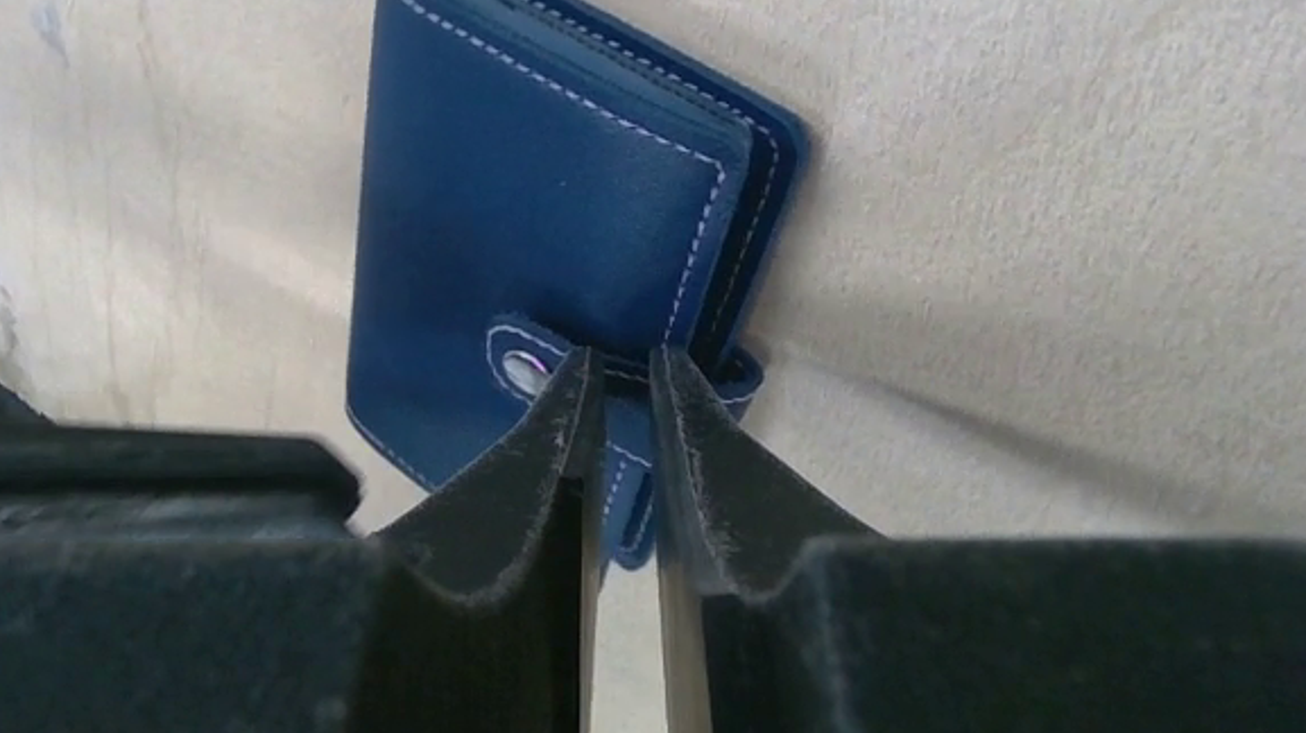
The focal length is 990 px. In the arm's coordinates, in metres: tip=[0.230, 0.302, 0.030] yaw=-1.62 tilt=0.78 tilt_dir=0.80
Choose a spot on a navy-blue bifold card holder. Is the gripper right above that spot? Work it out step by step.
Navy-blue bifold card holder: pixel (580, 170)
Going straight down, the gripper lands at: (703, 313)
Error right in the picture: about -0.011 m
Error up in the picture: about 0.027 m
Picture right, in the arm's axes = (cos(yaw), sin(yaw)) = (cos(-1.62), sin(-1.62)) = (-0.049, -0.999)
Picture up, in the arm's axes = (-sin(yaw), cos(yaw)) = (0.999, -0.049)
Move = error right * picture right + error up * picture up = -0.011 * (-0.049, -0.999) + 0.027 * (0.999, -0.049) = (0.028, 0.010) m
Target = tip + move = (0.230, 0.302) + (0.028, 0.010) = (0.258, 0.312) m
Length of the move = sqrt(0.028^2 + 0.010^2) = 0.030 m
Lined up (within 0.02 m)? 0.030 >= 0.02, so no
